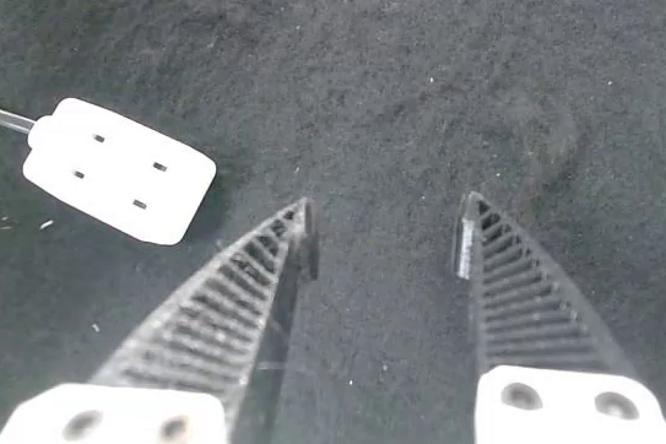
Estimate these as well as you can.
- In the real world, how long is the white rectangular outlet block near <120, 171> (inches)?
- About 2.2 in, I think.
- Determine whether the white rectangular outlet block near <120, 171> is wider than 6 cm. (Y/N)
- N
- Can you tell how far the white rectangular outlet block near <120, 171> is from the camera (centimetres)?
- About 16.4 cm.
